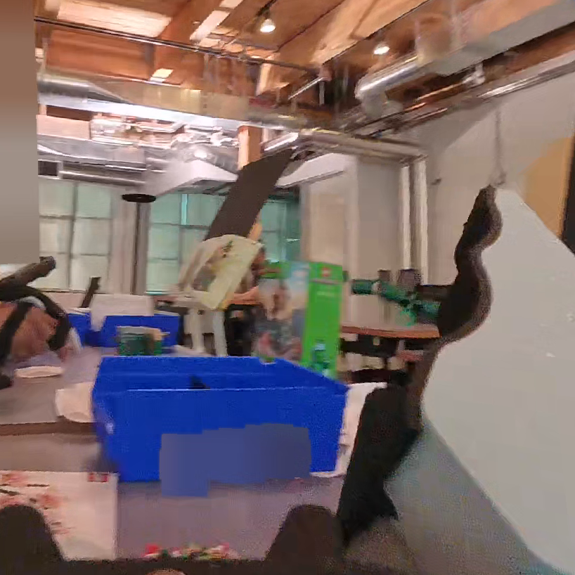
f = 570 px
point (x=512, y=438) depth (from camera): 3 in.
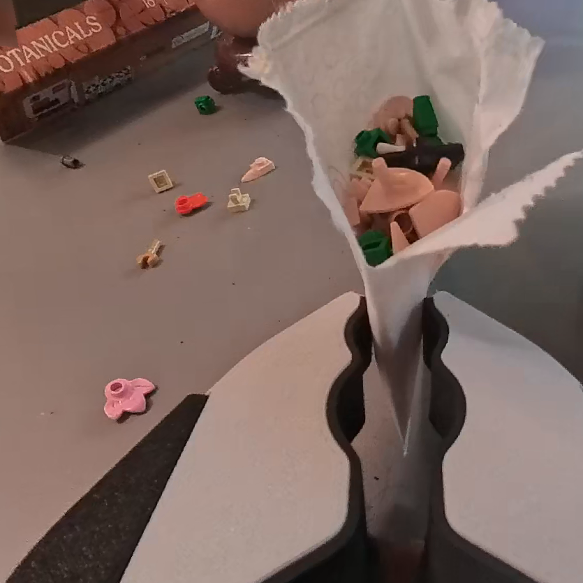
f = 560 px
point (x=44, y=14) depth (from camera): 14 in.
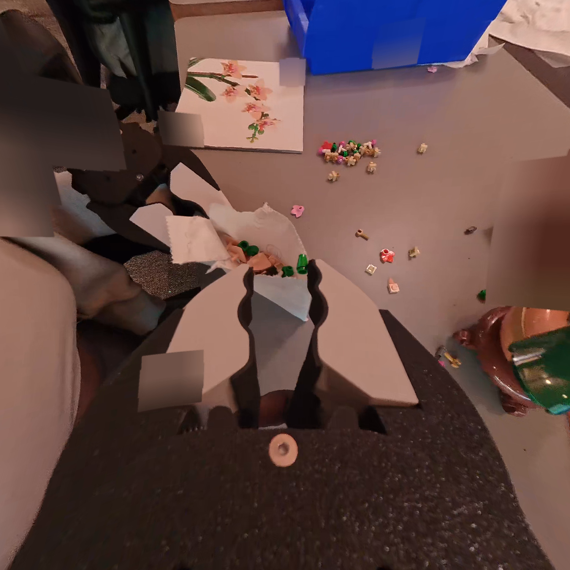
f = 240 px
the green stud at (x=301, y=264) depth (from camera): 6 in.
